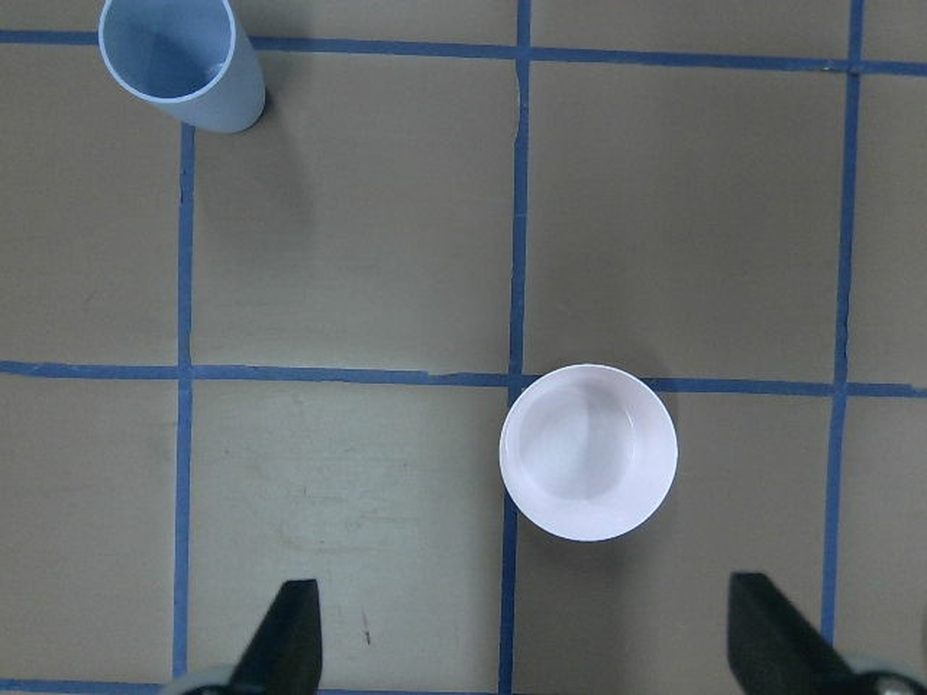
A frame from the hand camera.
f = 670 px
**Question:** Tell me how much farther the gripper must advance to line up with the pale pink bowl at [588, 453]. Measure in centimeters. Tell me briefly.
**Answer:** Approximately 33.1 cm.

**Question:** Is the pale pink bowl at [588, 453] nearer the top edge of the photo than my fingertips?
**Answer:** Yes.

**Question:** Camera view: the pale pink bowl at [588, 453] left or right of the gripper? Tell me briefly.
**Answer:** Right, that's it.

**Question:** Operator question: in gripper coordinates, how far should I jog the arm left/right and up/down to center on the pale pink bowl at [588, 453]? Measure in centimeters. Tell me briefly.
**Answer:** It's 7.4 cm right and 5.7 cm down.

